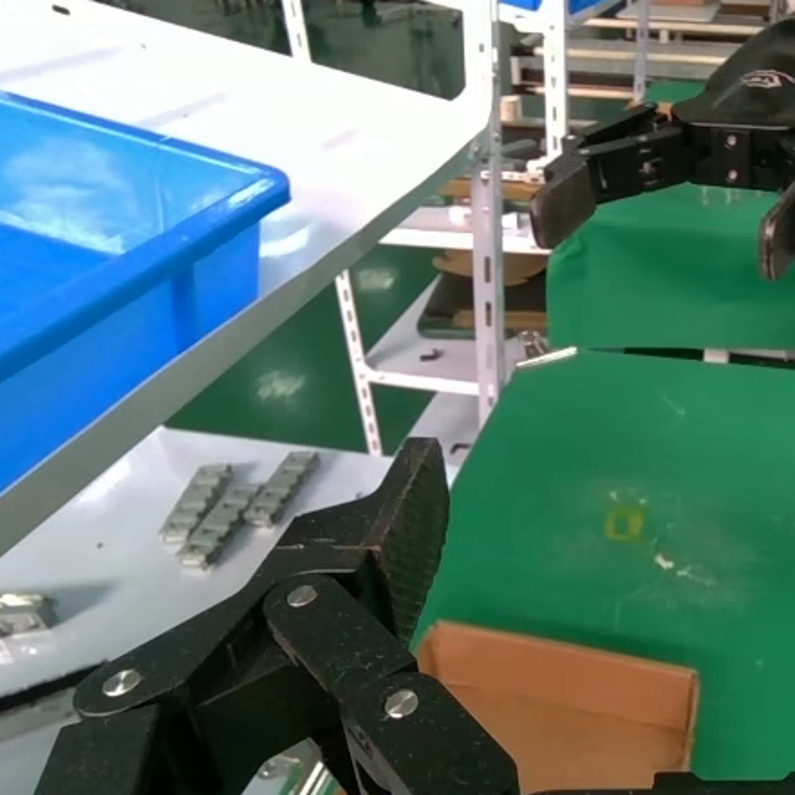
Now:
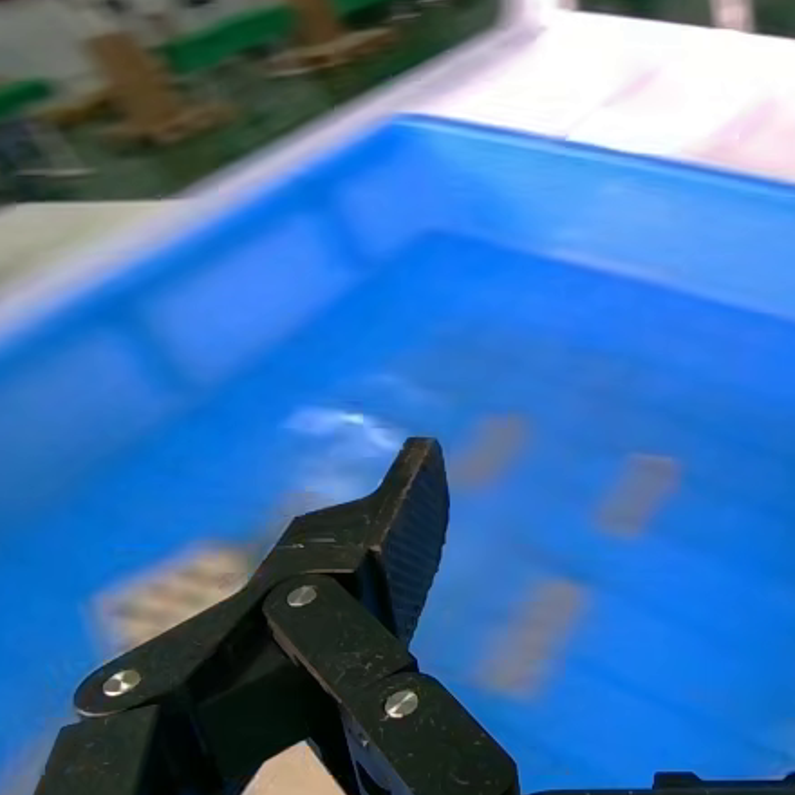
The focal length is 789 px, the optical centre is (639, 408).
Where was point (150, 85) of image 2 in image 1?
out of view
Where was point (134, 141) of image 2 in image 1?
out of view
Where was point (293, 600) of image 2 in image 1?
on the gripper
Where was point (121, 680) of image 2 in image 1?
on the gripper
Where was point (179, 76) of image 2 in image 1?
out of view
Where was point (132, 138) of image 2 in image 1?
out of view
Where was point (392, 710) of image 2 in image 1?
on the gripper
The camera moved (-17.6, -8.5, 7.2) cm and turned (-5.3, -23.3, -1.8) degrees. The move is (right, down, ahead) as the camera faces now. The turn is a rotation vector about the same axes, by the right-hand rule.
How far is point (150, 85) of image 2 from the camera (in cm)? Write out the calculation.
Same point in image 1: out of view, so can't triangulate
Depth ≈ 344.1 cm
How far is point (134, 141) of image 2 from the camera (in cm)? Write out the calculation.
Same point in image 1: out of view, so can't triangulate
Depth ≈ 340.2 cm
